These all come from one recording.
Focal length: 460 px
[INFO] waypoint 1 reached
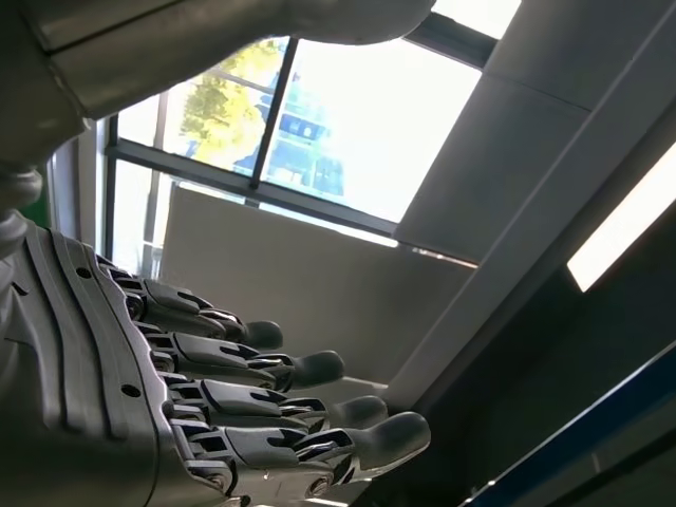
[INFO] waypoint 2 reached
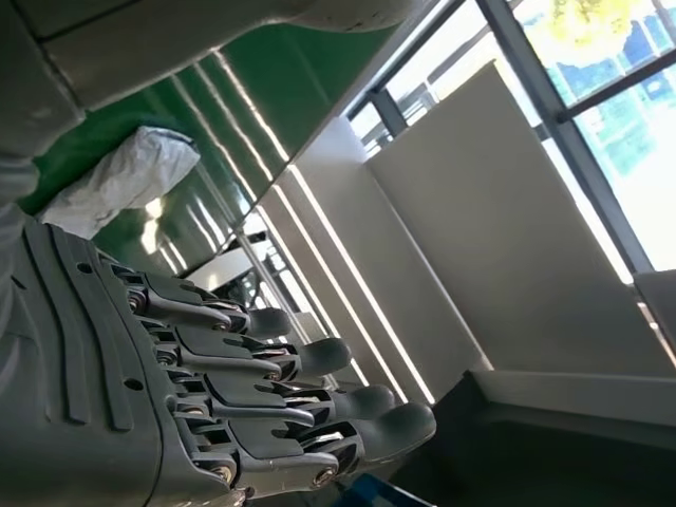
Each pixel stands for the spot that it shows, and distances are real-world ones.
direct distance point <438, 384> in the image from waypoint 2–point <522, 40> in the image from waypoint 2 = 274 cm
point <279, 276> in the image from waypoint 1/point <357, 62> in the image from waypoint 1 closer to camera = point <357, 62> in the image from waypoint 1
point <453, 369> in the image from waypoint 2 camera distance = 403 cm
